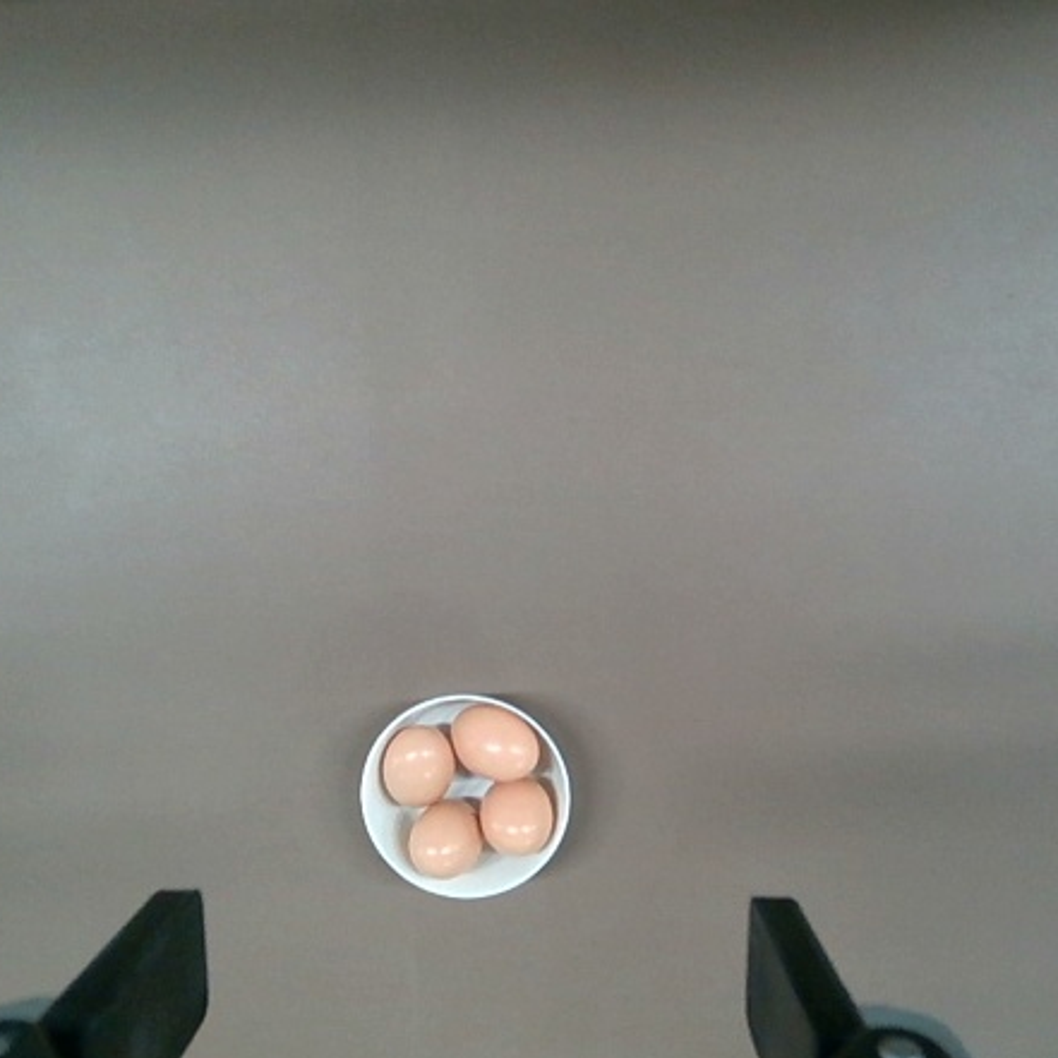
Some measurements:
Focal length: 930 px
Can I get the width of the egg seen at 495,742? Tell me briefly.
Close to 0.048 m.
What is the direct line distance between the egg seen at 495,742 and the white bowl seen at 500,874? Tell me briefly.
About 0.079 m, straight-line.
